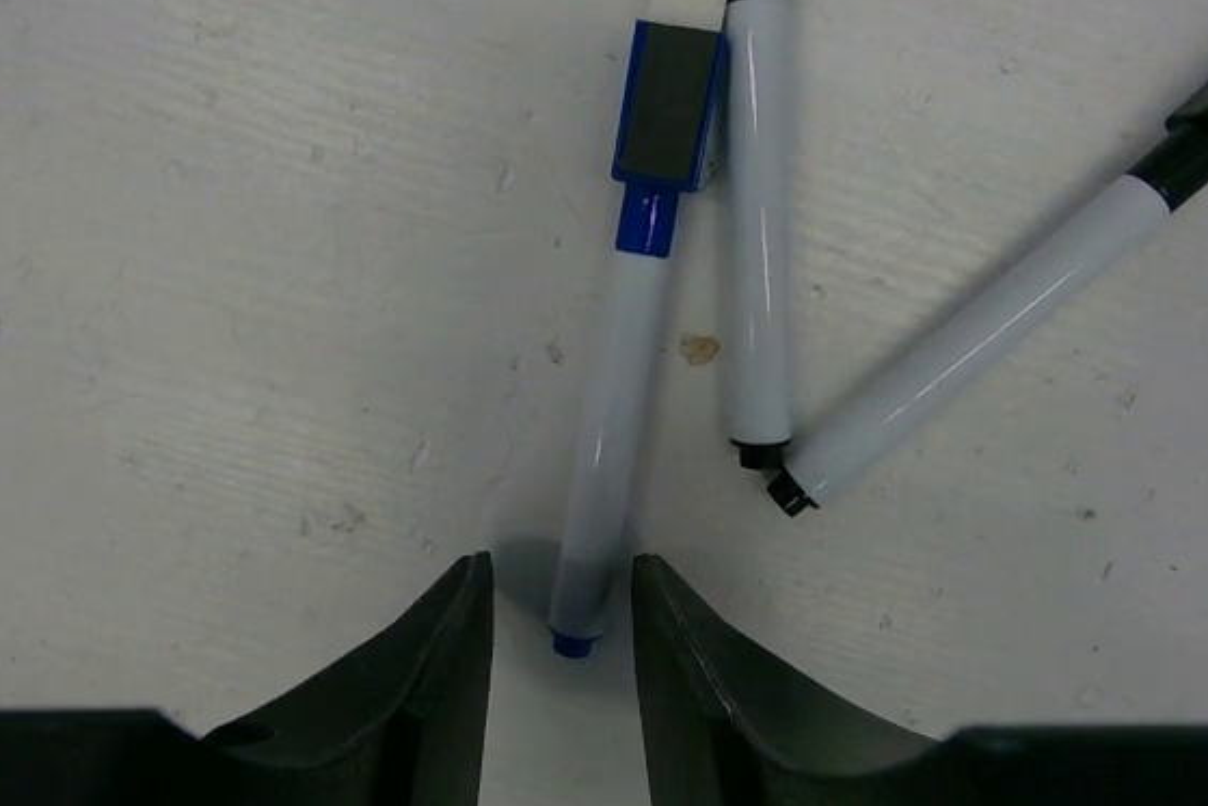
Estimate the actual length of the white pen barrel located at (826, 459). Tell me briefly. 6.6cm.
depth of the white pen barrel located at (826, 459)
Tell me briefly. Its depth is about 13.7cm.
